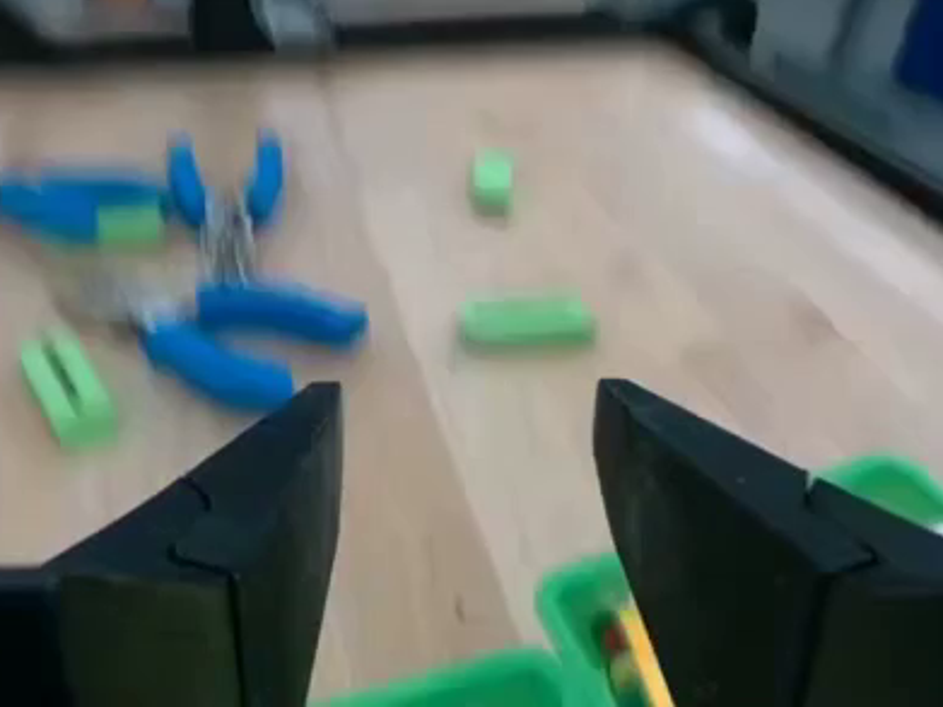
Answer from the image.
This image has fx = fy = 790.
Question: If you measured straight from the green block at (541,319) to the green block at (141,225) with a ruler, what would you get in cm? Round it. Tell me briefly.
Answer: Close to 20 cm.

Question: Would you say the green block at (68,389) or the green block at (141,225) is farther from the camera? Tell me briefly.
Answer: The green block at (141,225), by depth.

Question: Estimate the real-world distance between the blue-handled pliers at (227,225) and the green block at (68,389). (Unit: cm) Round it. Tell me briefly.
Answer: Roughly 12 cm in a straight line.

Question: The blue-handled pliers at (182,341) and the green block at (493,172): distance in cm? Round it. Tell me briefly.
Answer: roughly 21 cm

